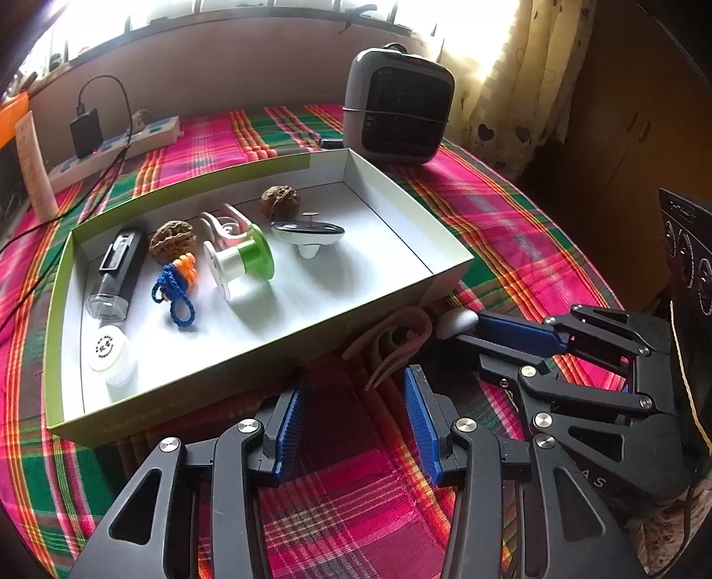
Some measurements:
Depth-wise, the surface at (410, 205) or the surface at (318, 332): which comes first? Answer in a sentence.
Answer:
Between the surface at (410, 205) and the surface at (318, 332), the one more in the foreground is the surface at (318, 332).
quick q: the surface at (286, 347) under 50mm from the cam? (Y/N)
Answer:
N
Estimate the camera's range to the pink strap at (392, 343). Answer in a sentence.
Answer:
Relative to the camera, the pink strap at (392, 343) sits at a depth of 139mm.
Need depth of the surface at (252, 290) from the camera. Answer in a sentence.
Answer:
The camera sees the surface at (252, 290) at a depth of 149mm.
How far off is the pink strap at (392, 343) from the surface at (526, 219)? Answer in a sentence.
Answer:
The estimated distance from the pink strap at (392, 343) to the surface at (526, 219) is 267mm.
Looking at this photo, what's the depth of the surface at (526, 219)? Tell me briefly.
Answer:
The surface at (526, 219) sits 279mm from the camera.
The surface at (463, 135) and the surface at (576, 340): which of them is farther from the lens? Answer in a sentence.
Answer:
For the surface at (463, 135) versus the surface at (576, 340), the deeper object is the surface at (463, 135).
